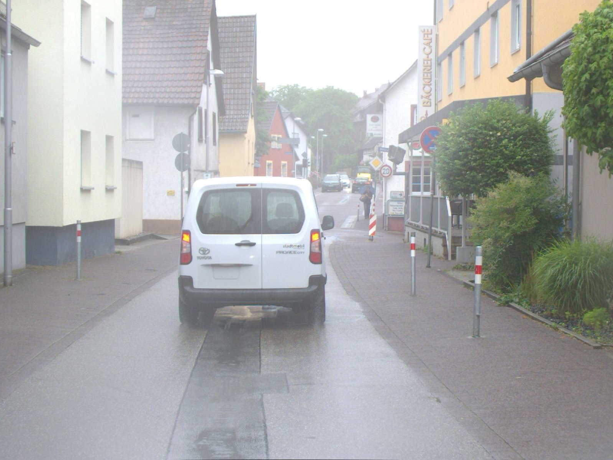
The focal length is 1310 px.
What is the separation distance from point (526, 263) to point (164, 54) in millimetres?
35109

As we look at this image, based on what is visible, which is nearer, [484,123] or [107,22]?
[484,123]

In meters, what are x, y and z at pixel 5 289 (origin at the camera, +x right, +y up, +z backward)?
(-4.79, -0.95, -20.82)

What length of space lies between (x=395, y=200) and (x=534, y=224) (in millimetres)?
39612

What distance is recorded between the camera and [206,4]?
53690mm

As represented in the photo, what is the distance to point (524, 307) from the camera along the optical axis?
17.1 meters

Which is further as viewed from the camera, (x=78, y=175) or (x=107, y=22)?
(x=107, y=22)

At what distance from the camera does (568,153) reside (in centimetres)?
2677

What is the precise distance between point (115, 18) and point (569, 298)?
17491 millimetres

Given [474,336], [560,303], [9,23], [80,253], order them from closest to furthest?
[474,336], [560,303], [9,23], [80,253]

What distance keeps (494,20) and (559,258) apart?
1955 cm

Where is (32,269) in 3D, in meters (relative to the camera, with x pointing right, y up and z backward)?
(-5.24, -0.75, -25.07)

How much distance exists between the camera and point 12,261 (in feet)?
75.6

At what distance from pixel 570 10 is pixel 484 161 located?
3.98m

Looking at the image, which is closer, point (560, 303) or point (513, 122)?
point (560, 303)

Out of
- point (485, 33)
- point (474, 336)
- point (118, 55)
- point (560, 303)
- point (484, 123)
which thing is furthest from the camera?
point (485, 33)

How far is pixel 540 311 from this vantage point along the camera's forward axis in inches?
651

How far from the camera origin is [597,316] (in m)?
15.8

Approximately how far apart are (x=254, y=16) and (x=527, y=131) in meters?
46.9

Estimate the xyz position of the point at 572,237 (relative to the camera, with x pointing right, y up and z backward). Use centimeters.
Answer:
(395, -12, -1955)

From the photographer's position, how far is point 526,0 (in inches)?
1173

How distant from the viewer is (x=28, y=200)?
24463 millimetres

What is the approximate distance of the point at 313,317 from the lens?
15424 mm
